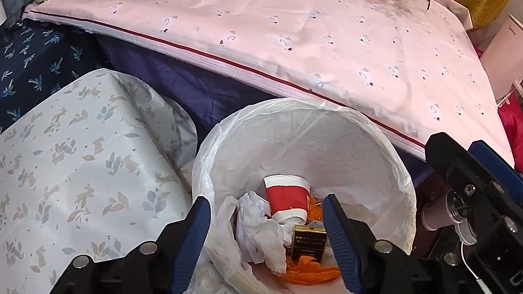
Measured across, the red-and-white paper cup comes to 0.07 m.
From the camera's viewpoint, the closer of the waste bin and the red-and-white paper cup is the waste bin.
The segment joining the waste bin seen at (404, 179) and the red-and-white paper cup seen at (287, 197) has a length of 0.20 m.
